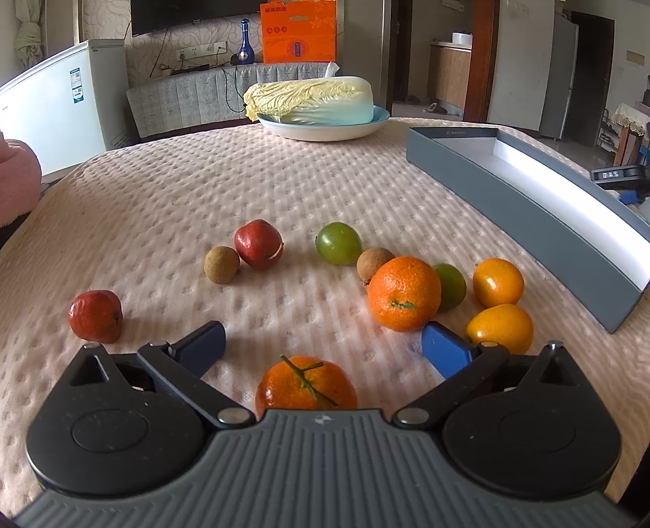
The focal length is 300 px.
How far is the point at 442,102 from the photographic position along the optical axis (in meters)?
2.99

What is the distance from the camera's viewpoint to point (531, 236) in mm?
204

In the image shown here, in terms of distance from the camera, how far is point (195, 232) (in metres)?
0.23

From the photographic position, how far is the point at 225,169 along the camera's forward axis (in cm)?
33.2

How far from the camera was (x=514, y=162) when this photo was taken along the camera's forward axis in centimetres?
36.2

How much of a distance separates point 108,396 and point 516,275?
19.4 cm

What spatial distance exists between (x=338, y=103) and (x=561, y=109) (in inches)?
142.80

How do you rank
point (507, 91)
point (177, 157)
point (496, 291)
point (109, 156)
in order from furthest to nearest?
point (507, 91)
point (109, 156)
point (177, 157)
point (496, 291)

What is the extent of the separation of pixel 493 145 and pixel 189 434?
0.48 m

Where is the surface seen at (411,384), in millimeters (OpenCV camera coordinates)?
(43, 63, 134)

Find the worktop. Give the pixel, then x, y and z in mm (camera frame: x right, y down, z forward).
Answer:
[163,195], at (-170, -63, 284)

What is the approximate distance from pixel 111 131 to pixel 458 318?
6.203 feet

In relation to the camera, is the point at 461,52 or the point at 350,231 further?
the point at 461,52

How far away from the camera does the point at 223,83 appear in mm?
1427

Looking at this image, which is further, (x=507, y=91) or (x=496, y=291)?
(x=507, y=91)

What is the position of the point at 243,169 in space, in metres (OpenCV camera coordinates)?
(-0.093, -0.098, 0.330)

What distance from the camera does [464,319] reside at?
164 mm

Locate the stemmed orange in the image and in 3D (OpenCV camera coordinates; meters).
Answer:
(306, 386), at (-0.007, 0.048, 0.103)

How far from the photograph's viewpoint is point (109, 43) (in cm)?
109.0
